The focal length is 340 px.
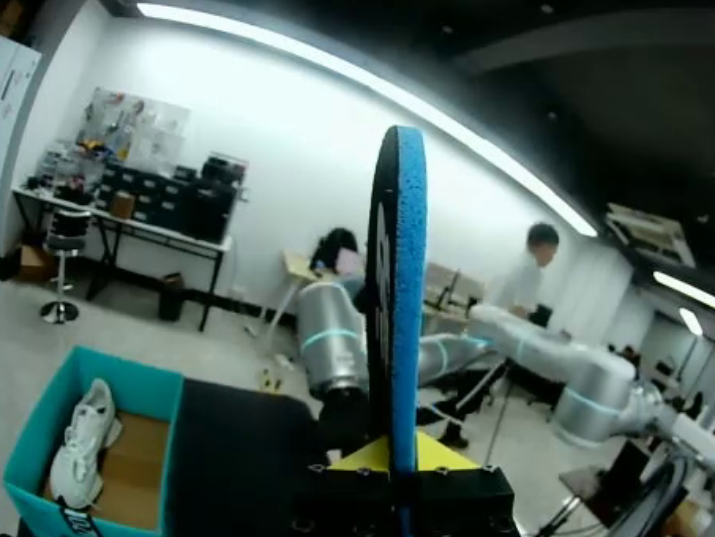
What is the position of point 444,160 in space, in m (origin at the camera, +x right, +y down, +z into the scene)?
(0.876, -1.158, 3.309)

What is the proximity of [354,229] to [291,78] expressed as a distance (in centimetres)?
159.2

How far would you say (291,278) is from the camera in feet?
10.451

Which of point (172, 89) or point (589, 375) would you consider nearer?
point (589, 375)

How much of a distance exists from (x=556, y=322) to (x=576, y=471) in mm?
3913

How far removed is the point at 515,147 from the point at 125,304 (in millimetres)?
4046

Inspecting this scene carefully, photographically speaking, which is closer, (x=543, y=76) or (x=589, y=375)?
(x=589, y=375)

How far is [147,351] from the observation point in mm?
1990

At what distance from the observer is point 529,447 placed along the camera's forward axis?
8.336 ft

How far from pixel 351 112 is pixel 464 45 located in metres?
1.190

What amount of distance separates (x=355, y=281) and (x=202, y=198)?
137.8 centimetres

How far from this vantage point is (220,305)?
3.039 meters

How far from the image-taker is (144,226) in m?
2.235

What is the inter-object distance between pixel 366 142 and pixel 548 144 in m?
2.083

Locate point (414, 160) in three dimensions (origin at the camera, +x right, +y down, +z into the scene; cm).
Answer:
(1.4, -2.8, 8.1)

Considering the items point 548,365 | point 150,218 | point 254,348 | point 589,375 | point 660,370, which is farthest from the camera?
point 660,370

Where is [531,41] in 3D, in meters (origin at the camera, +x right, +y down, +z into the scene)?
(1.058, -1.575, 1.632)

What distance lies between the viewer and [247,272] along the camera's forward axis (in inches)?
119.62

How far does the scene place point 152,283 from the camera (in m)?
2.772

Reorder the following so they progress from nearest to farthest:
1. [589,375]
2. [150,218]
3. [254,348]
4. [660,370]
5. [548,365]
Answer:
[589,375]
[548,365]
[150,218]
[254,348]
[660,370]

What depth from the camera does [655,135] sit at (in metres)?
1.970

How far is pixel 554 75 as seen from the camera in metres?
2.267

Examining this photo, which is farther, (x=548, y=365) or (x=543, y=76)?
(x=543, y=76)
